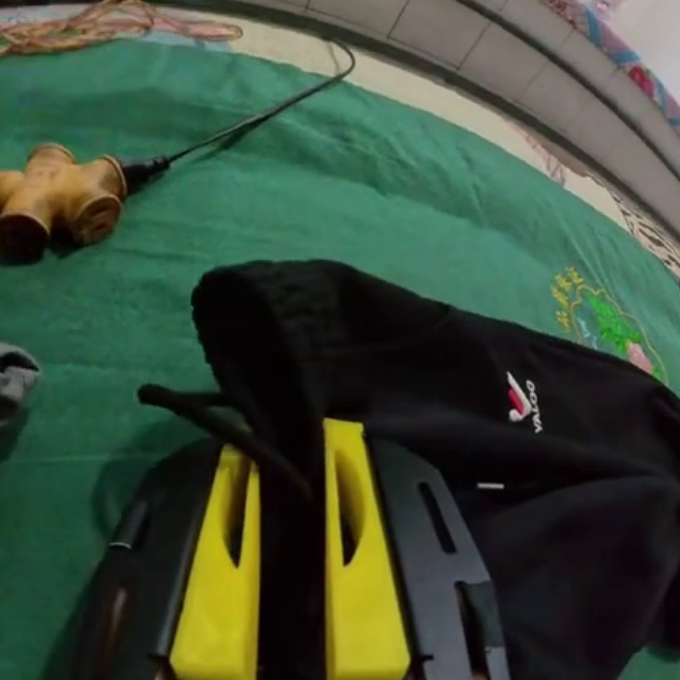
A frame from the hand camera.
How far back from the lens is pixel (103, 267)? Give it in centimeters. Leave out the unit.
26.6
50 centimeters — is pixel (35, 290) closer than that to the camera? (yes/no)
Yes.
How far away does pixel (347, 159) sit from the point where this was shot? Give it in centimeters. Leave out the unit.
45.0
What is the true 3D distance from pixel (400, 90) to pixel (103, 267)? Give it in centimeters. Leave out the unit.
60.8
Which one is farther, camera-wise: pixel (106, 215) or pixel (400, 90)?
pixel (400, 90)
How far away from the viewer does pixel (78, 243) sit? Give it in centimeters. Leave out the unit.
26.9
